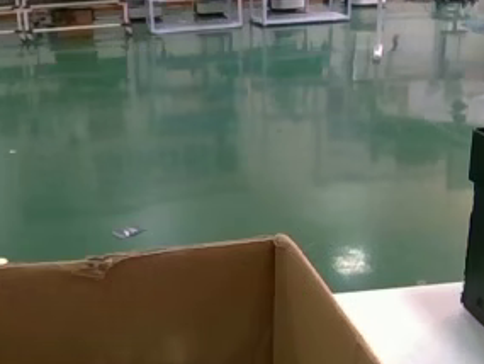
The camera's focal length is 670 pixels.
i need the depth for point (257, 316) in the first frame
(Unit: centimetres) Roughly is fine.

42 centimeters

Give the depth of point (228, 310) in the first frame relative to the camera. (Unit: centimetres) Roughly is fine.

41 centimeters

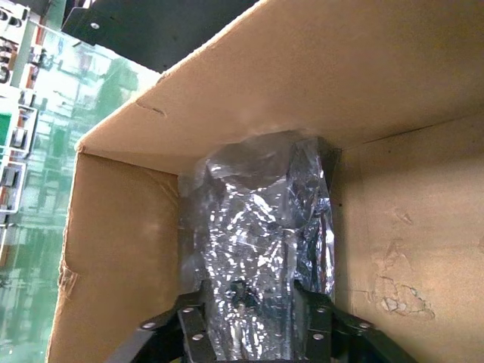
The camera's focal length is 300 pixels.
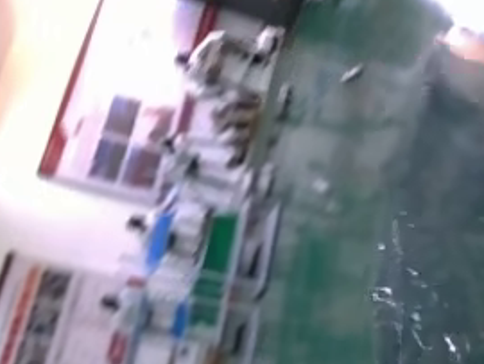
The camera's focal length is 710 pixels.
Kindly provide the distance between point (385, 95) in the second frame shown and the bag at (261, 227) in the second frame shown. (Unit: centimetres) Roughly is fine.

11 centimeters

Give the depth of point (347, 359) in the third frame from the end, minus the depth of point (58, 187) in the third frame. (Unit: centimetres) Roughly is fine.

-794 centimeters

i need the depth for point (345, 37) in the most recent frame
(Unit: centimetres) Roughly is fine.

623 centimeters

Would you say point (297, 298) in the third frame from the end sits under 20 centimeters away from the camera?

no

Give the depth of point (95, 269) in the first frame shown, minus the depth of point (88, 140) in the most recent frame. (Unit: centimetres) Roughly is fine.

-809 centimeters

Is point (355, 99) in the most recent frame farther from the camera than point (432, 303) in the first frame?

yes

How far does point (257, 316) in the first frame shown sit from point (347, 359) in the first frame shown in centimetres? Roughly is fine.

11 centimeters

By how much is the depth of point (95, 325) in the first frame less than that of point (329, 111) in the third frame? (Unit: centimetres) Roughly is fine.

578 centimeters

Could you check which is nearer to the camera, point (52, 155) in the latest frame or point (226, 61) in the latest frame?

point (226, 61) in the latest frame

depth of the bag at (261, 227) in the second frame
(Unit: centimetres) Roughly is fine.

21 centimeters

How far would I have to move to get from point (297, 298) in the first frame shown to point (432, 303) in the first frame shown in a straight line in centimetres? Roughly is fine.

30 centimeters

